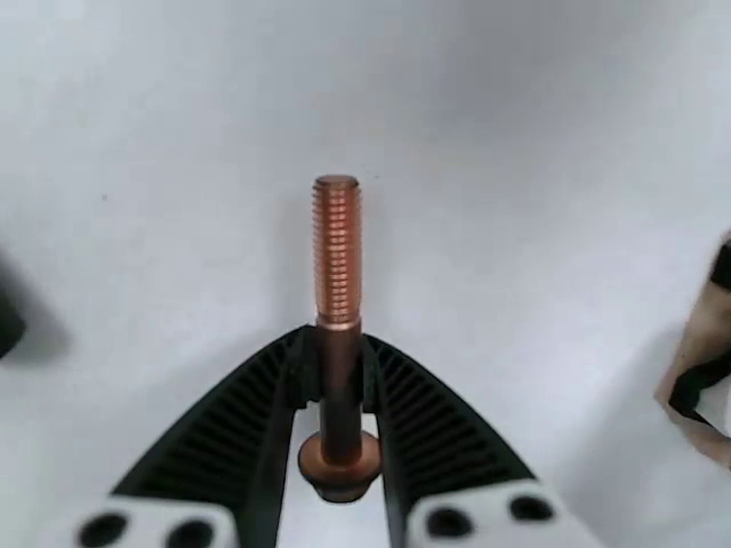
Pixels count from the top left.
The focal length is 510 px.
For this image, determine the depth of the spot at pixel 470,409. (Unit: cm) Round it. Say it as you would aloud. Ten centimetres
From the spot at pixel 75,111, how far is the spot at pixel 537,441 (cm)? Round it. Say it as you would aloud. Sixteen centimetres
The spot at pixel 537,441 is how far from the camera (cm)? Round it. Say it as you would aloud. Eighteen centimetres
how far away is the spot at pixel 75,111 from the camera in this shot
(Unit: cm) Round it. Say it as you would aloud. Ten centimetres
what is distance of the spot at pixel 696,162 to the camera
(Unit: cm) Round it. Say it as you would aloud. Fourteen centimetres
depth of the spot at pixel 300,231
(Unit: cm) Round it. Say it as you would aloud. Twelve centimetres
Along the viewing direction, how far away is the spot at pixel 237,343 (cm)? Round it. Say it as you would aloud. Thirteen centimetres
